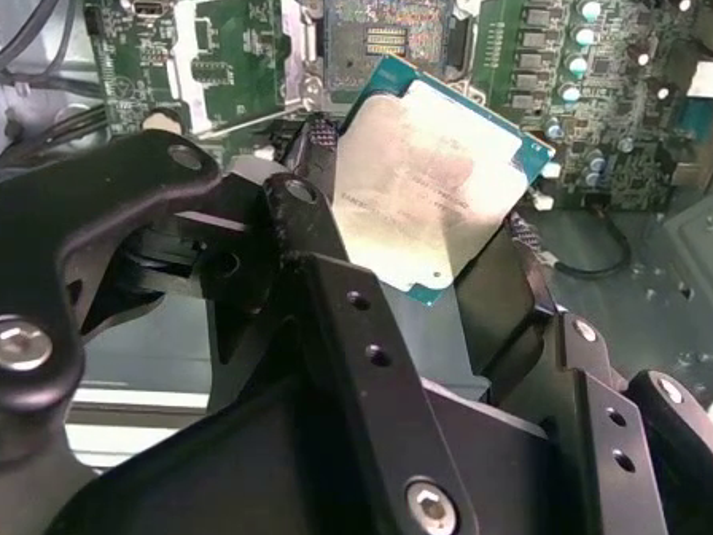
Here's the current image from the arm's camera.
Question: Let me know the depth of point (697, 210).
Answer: about 28.9 cm

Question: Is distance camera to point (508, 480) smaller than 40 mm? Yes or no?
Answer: no

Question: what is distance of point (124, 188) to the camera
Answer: about 8.9 cm

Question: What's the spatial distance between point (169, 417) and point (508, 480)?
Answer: about 18.6 cm

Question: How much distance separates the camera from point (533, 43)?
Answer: about 28.8 cm

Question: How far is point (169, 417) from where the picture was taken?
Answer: about 23.9 cm

